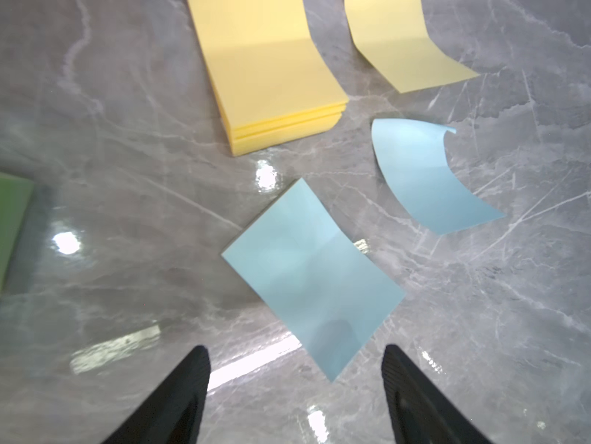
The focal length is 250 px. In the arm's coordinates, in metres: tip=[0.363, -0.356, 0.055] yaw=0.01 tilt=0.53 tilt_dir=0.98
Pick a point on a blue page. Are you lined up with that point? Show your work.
Blue page: at (318, 282)
Spot straight below the gripper: (280, 326)
Error right in the picture ≈ 0.020 m
Error up in the picture ≈ 0.019 m
Picture right, in the arm's axes = (cos(yaw), sin(yaw)) = (cos(0.01), sin(0.01)) = (1.000, 0.010)
Picture up, in the arm's axes = (-sin(yaw), cos(yaw)) = (-0.010, 1.000)
Move = error right × picture right + error up × picture up = 0.020 × (1.000, 0.010) + 0.019 × (-0.010, 1.000) = (0.020, 0.019) m
Goal = tip + move = (0.363, -0.356) + (0.020, 0.019) = (0.383, -0.337) m
Distance to move = √(0.020² + 0.019²) = 0.028 m
Lined up (within 0.02 m)? 0.028 ≥ 0.02, so no
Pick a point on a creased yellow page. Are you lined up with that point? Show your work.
Creased yellow page: at (388, 25)
Spot straight below the gripper: (280, 326)
Error right in the picture ≈ 0.064 m
Error up in the picture ≈ 0.149 m
Picture right, in the arm's axes = (cos(yaw), sin(yaw)) = (cos(0.01), sin(0.01)) = (1.000, 0.010)
Picture up, in the arm's axes = (-sin(yaw), cos(yaw)) = (-0.010, 1.000)
Move = error right × picture right + error up × picture up = 0.064 × (1.000, 0.010) + 0.149 × (-0.010, 1.000) = (0.063, 0.150) m
Goal = tip + move = (0.363, -0.356) + (0.063, 0.150) = (0.426, -0.206) m
Distance to move = √(0.063² + 0.150²) = 0.163 m
Lined up (within 0.02 m)? 0.163 ≥ 0.02, so no
